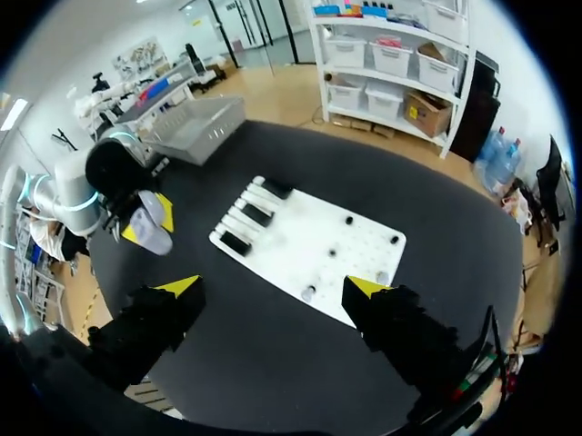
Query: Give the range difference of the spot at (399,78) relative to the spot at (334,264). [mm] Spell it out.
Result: Six hundred thirty-two millimetres.
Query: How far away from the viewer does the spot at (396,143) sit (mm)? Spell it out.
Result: One thousand three hundred thirty-nine millimetres.
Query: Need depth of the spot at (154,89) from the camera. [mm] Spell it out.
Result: One thousand four hundred nine millimetres.
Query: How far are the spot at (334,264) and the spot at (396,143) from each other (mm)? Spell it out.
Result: One thousand five hundred fifty-three millimetres.
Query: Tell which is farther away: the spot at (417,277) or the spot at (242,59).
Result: The spot at (242,59).
